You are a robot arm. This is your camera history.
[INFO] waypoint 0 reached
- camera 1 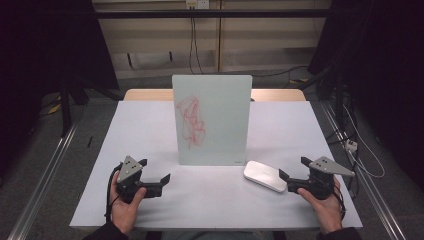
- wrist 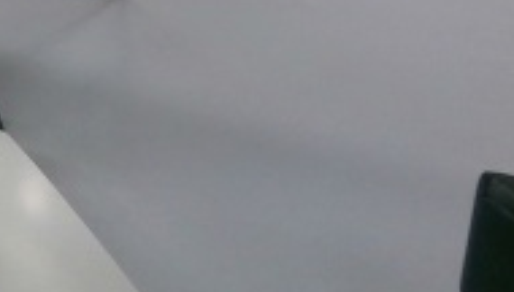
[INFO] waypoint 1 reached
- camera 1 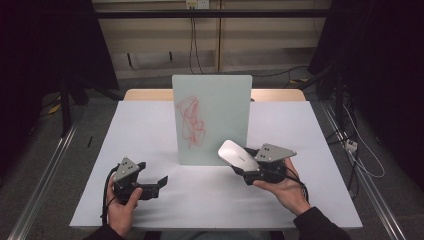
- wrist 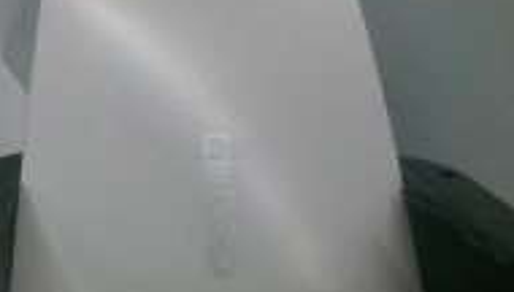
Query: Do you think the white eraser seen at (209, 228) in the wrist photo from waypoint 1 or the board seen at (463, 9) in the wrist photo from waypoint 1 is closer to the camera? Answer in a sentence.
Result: That would be the white eraser.
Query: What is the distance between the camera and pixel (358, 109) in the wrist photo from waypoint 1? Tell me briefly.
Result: Approximately 3.8 inches.
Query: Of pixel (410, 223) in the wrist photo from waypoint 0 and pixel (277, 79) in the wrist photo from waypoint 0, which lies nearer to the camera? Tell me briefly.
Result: Going with pixel (410, 223) in the wrist photo from waypoint 0.
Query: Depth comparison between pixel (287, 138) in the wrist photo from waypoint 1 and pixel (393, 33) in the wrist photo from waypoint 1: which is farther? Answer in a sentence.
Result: Pixel (393, 33) in the wrist photo from waypoint 1 is the farther one.
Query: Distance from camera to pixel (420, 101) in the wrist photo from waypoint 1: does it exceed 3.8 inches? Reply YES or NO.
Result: YES.
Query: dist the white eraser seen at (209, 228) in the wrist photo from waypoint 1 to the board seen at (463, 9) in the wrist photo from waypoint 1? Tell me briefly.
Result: ~3.6 inches
